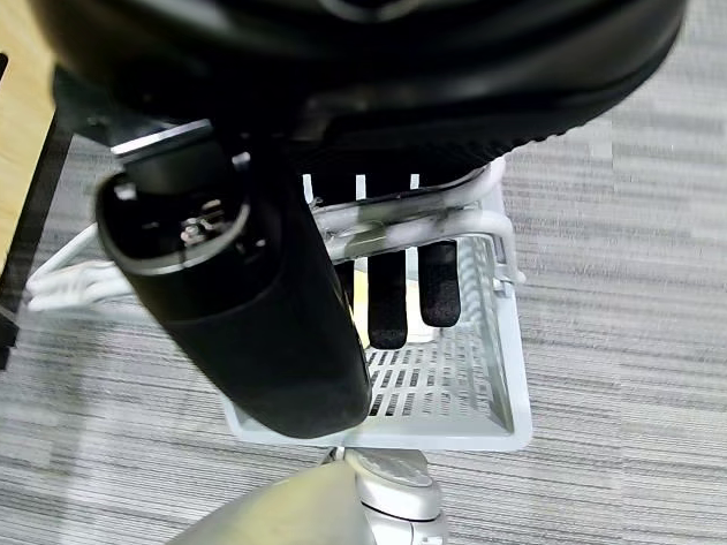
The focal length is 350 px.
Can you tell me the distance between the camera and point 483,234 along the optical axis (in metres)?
0.105

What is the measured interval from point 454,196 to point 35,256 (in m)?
0.873

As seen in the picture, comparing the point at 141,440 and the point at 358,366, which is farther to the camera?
the point at 141,440

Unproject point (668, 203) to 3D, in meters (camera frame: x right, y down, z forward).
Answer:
(0.559, -0.126, 0.644)

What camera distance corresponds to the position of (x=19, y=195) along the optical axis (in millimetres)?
607

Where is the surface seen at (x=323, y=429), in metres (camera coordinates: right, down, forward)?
(-0.009, 0.036, 0.078)

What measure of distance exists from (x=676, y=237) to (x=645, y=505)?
1.490ft

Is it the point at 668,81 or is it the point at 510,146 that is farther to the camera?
the point at 668,81

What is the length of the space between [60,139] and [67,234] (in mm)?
198

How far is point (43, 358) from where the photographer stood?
62.6 centimetres

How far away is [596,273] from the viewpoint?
0.617m

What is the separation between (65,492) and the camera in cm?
57.3

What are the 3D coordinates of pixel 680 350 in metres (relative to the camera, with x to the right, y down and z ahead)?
(0.533, 0.132, 0.580)

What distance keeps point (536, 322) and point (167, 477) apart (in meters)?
0.683

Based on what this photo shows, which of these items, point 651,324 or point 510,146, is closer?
point 510,146

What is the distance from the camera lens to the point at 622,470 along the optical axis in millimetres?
541

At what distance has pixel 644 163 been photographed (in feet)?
2.182

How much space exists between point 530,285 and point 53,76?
2.182ft

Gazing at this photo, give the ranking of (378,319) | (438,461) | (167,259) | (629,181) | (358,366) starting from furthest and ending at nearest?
(629,181) > (438,461) > (378,319) > (358,366) > (167,259)

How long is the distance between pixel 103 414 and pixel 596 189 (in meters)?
0.980

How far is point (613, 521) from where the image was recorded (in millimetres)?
525

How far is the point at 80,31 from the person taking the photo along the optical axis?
37 mm

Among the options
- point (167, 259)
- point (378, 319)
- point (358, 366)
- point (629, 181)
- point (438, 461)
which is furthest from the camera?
point (629, 181)
